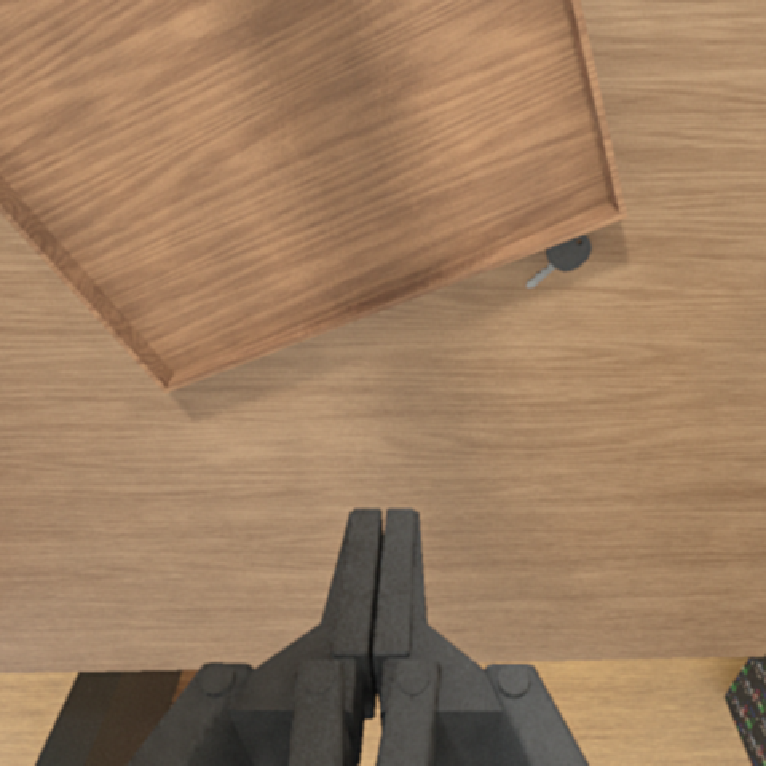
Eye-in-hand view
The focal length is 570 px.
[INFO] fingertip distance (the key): 26.9 centimetres
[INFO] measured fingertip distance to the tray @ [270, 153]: 25.8 centimetres
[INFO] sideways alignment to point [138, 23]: Left 13.2 centimetres
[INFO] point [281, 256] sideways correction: Left 8.4 centimetres
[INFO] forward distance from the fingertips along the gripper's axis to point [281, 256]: 24.6 centimetres
